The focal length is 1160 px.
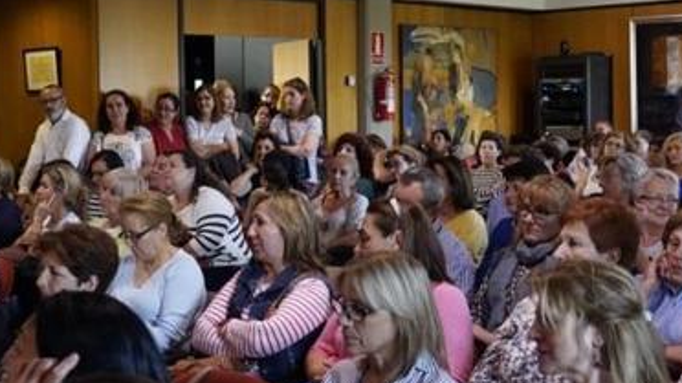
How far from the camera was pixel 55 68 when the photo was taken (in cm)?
1010

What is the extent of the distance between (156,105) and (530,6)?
251 inches

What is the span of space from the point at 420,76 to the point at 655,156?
405 cm

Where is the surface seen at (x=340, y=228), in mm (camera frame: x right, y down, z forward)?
(-12, 201, 6451)

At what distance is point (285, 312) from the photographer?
418 centimetres

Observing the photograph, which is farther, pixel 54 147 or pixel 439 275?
pixel 54 147

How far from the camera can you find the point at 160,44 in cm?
1031

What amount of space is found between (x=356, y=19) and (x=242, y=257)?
7313 millimetres

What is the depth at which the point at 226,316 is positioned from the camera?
4.47 metres

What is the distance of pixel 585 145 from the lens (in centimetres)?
1132

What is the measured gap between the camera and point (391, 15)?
1290cm

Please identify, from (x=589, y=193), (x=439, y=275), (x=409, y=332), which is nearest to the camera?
(x=409, y=332)

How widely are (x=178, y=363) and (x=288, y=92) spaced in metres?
6.19

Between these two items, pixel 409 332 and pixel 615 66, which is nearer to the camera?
pixel 409 332

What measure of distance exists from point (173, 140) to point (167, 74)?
1.03 m

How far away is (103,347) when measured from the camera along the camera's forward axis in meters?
2.25

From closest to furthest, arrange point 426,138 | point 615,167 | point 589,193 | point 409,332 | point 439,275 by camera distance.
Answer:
point 409,332 < point 439,275 < point 615,167 < point 589,193 < point 426,138

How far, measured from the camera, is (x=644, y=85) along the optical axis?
14.3 m

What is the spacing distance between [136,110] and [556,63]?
20.9 feet

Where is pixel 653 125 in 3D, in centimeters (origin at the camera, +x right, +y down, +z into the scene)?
(366, -79, 1423)

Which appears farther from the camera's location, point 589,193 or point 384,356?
point 589,193

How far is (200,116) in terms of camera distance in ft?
33.2

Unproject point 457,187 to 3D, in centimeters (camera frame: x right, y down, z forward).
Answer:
(57, -2, 585)
